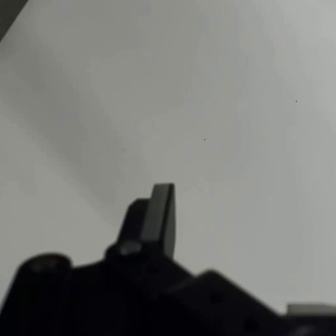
* **the spot at pixel column 53, row 202 or the spot at pixel column 210, row 138 farther away:** The spot at pixel column 53, row 202.
* **the spot at pixel column 53, row 202–the spot at pixel column 210, row 138 distance:** 25.6 cm.
* **estimated depth of the spot at pixel column 297, row 84:** 44.2 cm.
* **camera range to the spot at pixel column 272, row 173:** 49.1 cm.
* **the spot at pixel column 76, row 45 observed depth:** 53.3 cm.
* **the spot at pixel column 41, row 11 depth (from camera):** 53.2 cm.
